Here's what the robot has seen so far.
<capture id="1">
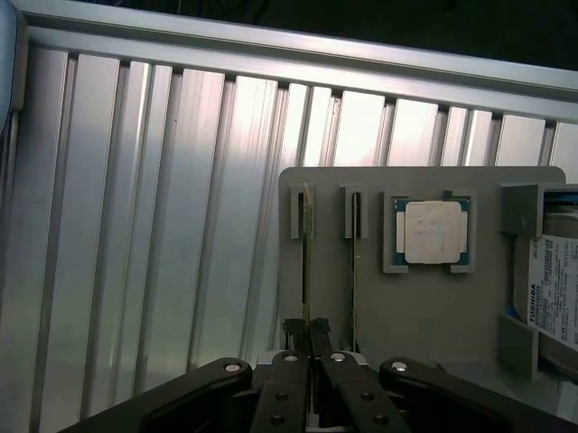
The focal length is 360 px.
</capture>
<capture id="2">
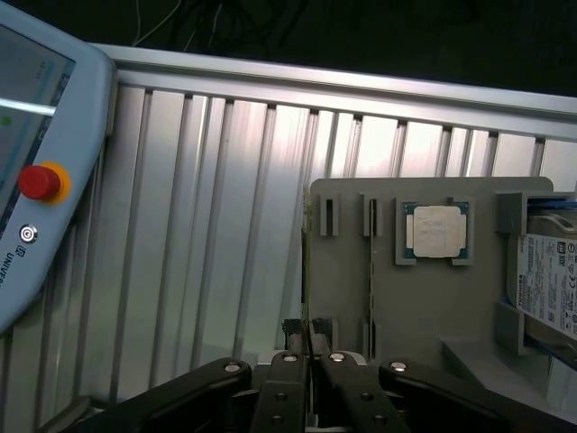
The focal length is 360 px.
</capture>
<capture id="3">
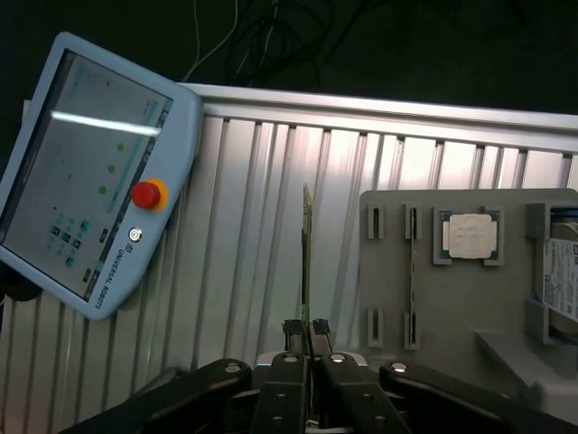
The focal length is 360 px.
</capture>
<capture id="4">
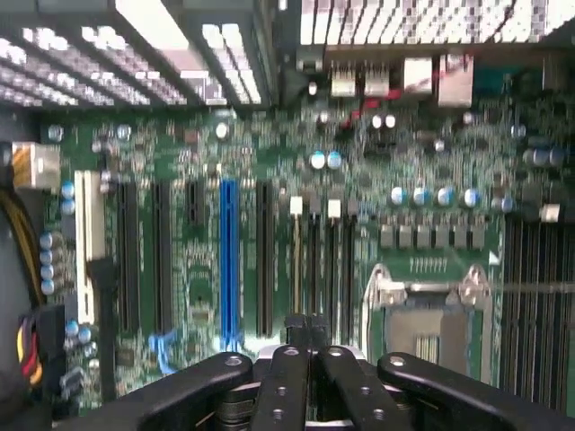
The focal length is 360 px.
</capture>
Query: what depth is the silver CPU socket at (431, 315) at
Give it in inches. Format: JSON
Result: {"result_in": 8.1}
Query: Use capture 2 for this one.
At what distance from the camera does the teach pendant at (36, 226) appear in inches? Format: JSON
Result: {"result_in": 12.3}
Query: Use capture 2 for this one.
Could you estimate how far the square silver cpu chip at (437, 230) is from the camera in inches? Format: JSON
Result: {"result_in": 11.7}
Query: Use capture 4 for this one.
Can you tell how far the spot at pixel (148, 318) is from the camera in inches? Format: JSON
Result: {"result_in": 8.4}
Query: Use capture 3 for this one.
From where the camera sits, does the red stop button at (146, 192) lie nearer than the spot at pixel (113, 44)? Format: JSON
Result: {"result": true}
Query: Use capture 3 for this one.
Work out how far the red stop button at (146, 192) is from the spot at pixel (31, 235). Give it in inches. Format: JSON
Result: {"result_in": 7.5}
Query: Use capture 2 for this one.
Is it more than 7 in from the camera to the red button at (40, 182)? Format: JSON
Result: {"result": true}
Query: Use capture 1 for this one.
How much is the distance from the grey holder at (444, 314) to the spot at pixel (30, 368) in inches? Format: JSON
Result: {"result_in": 12.7}
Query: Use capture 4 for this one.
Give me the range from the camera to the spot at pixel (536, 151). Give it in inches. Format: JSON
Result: {"result_in": 7.7}
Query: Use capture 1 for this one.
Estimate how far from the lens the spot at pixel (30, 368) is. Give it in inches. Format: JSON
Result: {"result_in": 11.0}
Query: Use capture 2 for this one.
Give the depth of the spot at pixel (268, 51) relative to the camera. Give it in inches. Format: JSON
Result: {"result_in": 44.5}
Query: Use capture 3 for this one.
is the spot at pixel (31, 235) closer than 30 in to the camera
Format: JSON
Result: {"result": true}
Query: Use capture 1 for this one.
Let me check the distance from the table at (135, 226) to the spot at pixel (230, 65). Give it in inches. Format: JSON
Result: {"result_in": 5.6}
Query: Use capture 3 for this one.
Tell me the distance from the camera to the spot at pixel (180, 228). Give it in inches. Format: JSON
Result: {"result_in": 17.2}
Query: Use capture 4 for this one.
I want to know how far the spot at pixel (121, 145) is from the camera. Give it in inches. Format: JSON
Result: {"result_in": 8.3}
